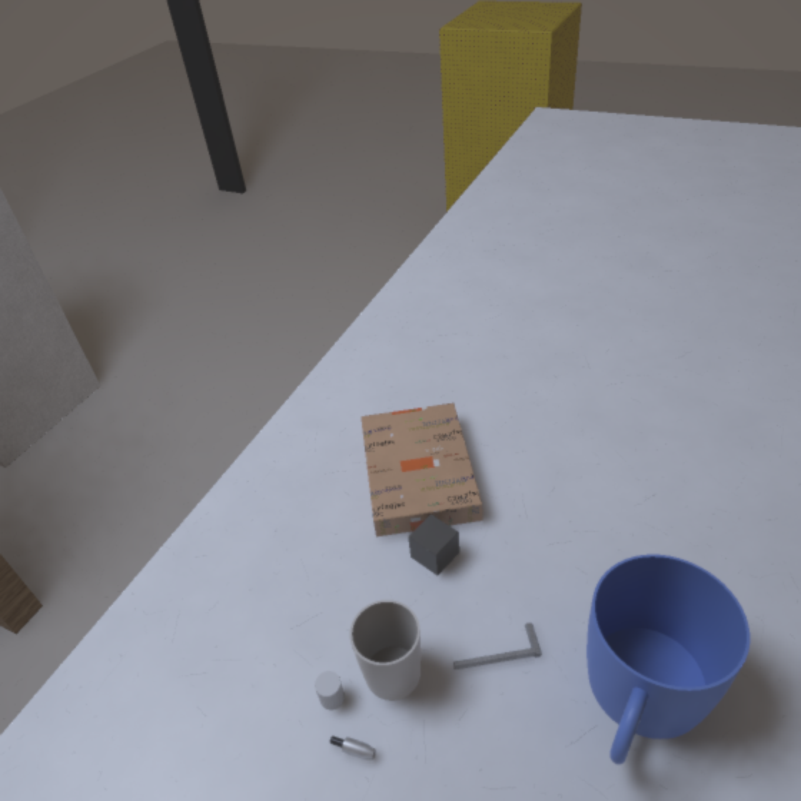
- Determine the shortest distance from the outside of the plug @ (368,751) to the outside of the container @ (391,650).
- 0.034 m
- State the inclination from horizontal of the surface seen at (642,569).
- 89 deg
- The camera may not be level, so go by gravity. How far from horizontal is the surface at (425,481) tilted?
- 0 deg
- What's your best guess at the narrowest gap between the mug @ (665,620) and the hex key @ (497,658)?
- 0.034 m
